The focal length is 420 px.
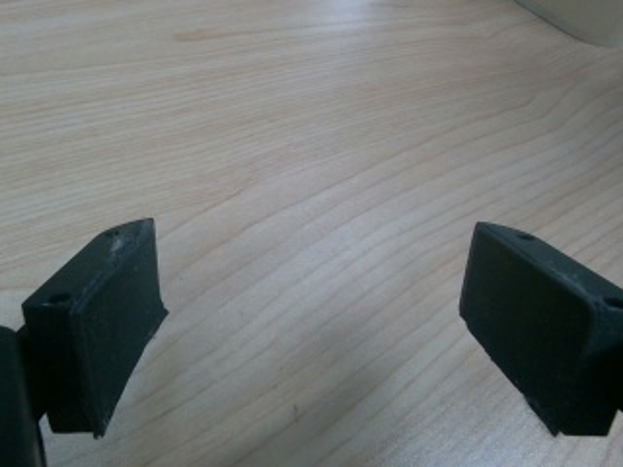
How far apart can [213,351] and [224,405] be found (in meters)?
0.015

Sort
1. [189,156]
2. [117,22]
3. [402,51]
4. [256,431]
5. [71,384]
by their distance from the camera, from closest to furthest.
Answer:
[71,384] < [256,431] < [189,156] < [117,22] < [402,51]

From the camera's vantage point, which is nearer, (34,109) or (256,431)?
(256,431)

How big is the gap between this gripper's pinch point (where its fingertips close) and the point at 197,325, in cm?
3.7

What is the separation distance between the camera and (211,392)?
108 mm

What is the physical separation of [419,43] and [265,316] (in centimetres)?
17.8

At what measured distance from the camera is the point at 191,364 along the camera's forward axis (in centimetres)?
11.1

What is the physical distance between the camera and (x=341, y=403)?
0.115 metres

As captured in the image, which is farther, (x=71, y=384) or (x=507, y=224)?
(x=507, y=224)

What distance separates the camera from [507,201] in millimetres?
174

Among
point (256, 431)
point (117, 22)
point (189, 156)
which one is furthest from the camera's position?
point (117, 22)

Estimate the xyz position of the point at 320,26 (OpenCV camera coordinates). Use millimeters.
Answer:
(4, -107, 219)

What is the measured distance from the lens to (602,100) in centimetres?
23.3

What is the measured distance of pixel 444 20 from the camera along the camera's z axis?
249mm

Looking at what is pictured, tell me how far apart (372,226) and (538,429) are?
0.076 m

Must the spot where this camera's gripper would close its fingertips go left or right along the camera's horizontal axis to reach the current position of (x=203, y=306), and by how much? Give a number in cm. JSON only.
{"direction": "left", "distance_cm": 3.1}

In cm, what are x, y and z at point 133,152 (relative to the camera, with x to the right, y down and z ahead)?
(-6.4, -2.9, 14.7)

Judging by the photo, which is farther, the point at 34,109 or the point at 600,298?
the point at 34,109

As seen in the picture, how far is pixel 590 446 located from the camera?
112 millimetres

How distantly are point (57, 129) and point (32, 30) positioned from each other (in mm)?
64

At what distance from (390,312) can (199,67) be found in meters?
0.131

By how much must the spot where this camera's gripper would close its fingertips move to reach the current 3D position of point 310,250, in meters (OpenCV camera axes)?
(0.000, -0.002, 0.026)

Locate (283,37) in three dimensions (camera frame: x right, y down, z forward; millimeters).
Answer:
(-14, -96, 206)

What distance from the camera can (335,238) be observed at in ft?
0.477

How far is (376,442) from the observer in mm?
111

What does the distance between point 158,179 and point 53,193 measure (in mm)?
34

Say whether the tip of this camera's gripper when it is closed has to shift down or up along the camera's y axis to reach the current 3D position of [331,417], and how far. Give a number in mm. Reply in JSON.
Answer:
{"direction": "down", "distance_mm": 41}
